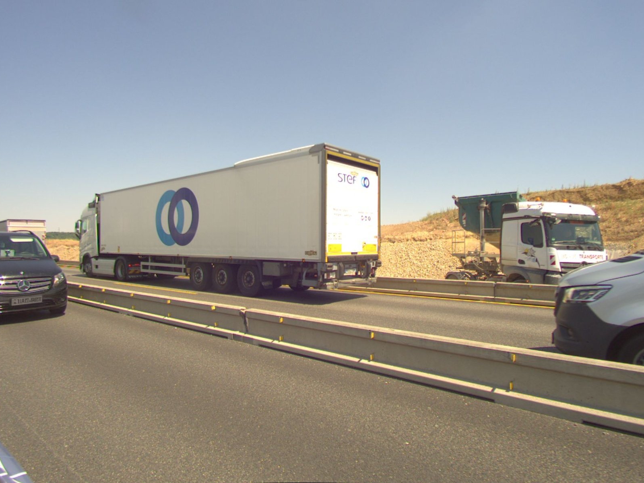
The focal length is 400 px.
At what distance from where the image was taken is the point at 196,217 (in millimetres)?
13218

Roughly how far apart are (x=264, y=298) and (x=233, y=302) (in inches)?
40.9

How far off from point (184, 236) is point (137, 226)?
3449mm

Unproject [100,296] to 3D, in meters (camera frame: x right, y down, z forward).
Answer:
(-5.39, 1.31, 9.54)

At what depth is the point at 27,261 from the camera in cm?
970

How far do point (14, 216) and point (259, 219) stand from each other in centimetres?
2786

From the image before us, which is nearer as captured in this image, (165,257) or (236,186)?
(236,186)

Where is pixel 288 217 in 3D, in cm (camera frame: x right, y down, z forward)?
(-89, -61, 1051)

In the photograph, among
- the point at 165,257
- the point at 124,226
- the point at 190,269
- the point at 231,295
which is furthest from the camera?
the point at 124,226

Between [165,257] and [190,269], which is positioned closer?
[190,269]

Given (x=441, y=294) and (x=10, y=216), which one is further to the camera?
(x=10, y=216)

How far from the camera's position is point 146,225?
1537cm

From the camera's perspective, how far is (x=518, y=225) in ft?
45.1

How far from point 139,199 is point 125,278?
11.1 ft

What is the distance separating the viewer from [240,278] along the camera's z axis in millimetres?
11926

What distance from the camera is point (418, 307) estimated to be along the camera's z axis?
32.0 ft

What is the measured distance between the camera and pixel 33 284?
9.24m

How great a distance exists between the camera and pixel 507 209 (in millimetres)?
14272

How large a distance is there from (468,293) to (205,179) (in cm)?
866

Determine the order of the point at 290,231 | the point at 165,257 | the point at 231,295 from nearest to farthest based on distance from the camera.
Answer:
the point at 290,231 → the point at 231,295 → the point at 165,257

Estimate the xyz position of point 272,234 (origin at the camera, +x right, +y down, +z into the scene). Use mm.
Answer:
(-1365, -172, 10883)

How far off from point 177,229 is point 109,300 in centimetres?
498

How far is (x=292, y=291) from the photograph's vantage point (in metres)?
10.8
